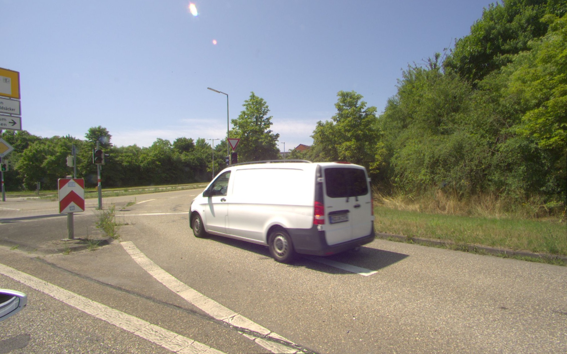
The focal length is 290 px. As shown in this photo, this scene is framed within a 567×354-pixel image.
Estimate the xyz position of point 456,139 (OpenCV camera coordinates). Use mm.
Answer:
(7602, -1841, 12783)

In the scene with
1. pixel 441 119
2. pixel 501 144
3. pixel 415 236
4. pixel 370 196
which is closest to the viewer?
pixel 370 196

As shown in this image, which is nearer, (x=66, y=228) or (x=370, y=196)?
(x=370, y=196)

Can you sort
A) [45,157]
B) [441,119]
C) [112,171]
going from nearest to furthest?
[441,119] → [45,157] → [112,171]

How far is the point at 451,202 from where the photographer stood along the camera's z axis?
1269 cm

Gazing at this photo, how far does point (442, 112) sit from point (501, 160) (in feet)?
11.7

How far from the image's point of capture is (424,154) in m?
14.4

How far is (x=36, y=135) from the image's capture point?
54.1 meters

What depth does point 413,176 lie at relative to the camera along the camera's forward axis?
48.2 ft

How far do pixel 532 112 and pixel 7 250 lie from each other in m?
15.6

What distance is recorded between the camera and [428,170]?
14233 mm

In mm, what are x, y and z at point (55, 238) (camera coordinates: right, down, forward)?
(-5236, 1239, 6642)

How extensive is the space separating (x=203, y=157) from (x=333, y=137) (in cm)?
6227

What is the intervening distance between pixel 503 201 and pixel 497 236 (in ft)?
19.3

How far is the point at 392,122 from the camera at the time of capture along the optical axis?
24.4 metres

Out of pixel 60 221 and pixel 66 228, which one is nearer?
pixel 66 228

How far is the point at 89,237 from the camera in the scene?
692cm

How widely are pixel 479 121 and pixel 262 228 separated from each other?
12.5 metres

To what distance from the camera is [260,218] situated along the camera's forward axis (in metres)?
5.70

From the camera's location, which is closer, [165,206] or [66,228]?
[66,228]

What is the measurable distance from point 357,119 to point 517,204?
825cm

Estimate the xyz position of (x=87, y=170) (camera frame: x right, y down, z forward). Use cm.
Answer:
(-3482, -194, 5132)

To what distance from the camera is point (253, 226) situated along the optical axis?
588 cm
